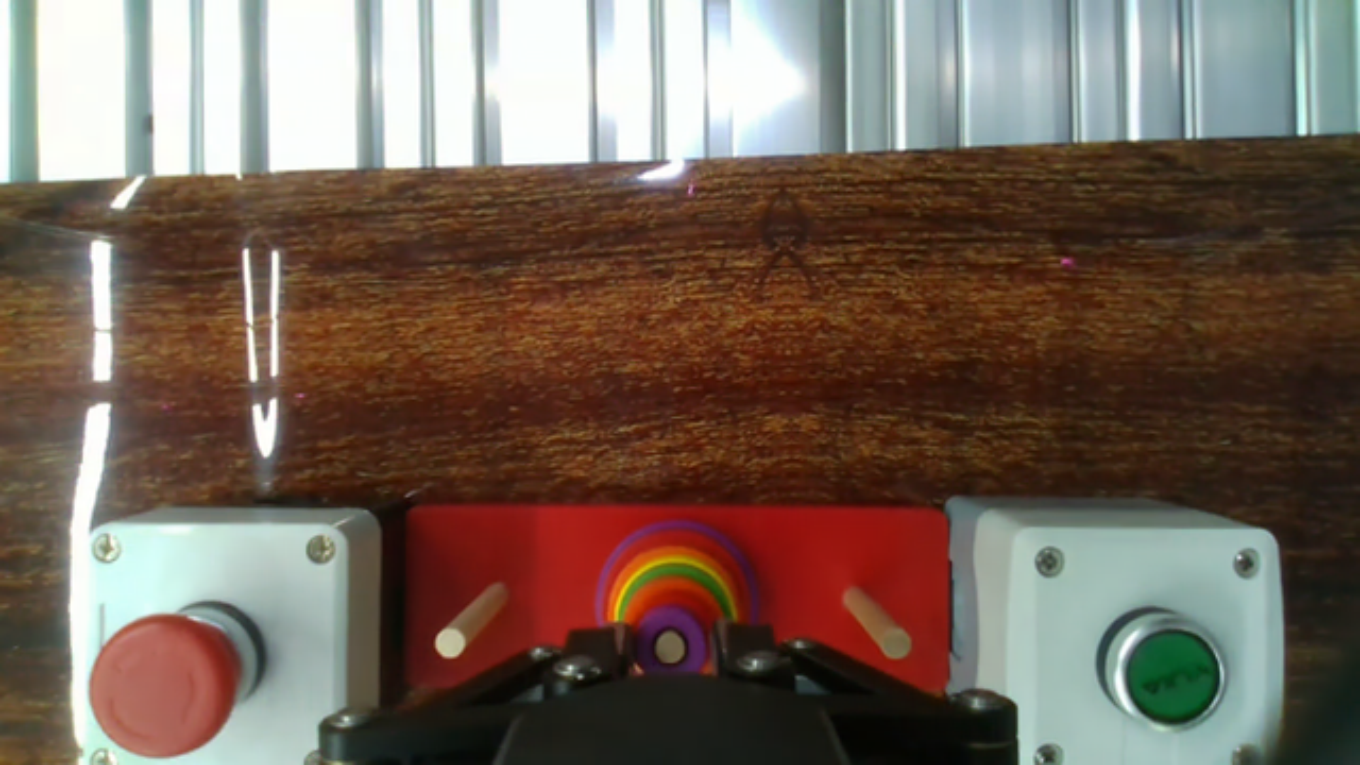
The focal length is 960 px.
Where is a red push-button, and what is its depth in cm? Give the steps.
Pixel: (181, 670)
Endpoints: (90, 686), (236, 686)
Apparent span = 236 − 90 = 146 px
Actual span ≈ 3.3 cm
Depth = focal length × actual span / apparent span = 960 × 3.3 / 146 = 21.7 cm
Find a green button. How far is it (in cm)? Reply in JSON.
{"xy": [1159, 666], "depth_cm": 24.2}
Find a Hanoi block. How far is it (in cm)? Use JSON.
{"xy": [672, 642], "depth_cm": 25.6}
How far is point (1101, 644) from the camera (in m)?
0.25
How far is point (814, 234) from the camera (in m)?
0.33
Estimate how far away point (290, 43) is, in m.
0.33
